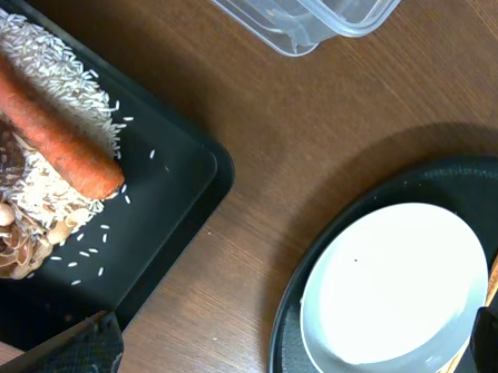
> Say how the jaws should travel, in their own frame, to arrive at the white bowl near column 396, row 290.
Right: 9.2 cm, down: 15.4 cm, forward: 20.1 cm
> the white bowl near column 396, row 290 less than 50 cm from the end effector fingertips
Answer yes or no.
Yes
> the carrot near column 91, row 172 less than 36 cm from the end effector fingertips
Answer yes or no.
Yes
